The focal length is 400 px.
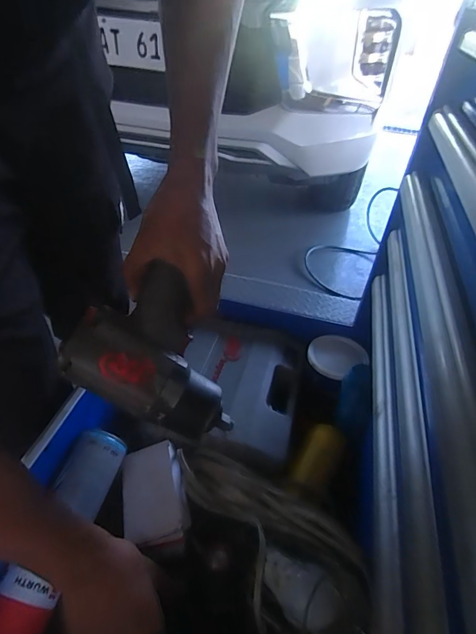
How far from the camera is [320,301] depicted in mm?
1572

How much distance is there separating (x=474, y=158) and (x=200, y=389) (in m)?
0.316

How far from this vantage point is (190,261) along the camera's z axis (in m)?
0.380

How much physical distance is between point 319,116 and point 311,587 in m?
1.761

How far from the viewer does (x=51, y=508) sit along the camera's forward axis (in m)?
0.333

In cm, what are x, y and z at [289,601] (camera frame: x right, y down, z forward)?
(5.2, 28.7, 38.7)

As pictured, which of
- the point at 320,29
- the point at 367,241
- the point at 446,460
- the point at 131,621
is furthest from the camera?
the point at 367,241

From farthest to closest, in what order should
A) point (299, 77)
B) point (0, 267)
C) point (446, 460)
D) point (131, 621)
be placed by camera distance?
point (299, 77)
point (0, 267)
point (131, 621)
point (446, 460)

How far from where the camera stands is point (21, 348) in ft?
1.452

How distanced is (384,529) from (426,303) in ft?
0.659

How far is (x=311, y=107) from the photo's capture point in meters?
1.753

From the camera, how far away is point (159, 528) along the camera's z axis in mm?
455

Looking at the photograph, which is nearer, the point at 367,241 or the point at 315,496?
the point at 315,496

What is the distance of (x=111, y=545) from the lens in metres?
0.373

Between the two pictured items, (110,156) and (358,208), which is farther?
(358,208)

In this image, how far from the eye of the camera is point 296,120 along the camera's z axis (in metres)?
1.729

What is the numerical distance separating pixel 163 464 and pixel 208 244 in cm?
29.8

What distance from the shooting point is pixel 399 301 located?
0.462m

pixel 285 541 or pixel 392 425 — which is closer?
pixel 392 425

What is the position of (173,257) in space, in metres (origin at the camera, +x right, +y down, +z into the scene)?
(-0.062, -0.057, 0.382)

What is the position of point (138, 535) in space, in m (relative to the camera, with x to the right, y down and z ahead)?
(-0.118, 0.258, 0.453)

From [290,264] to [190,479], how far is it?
1591 mm

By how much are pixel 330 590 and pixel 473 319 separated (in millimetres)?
281
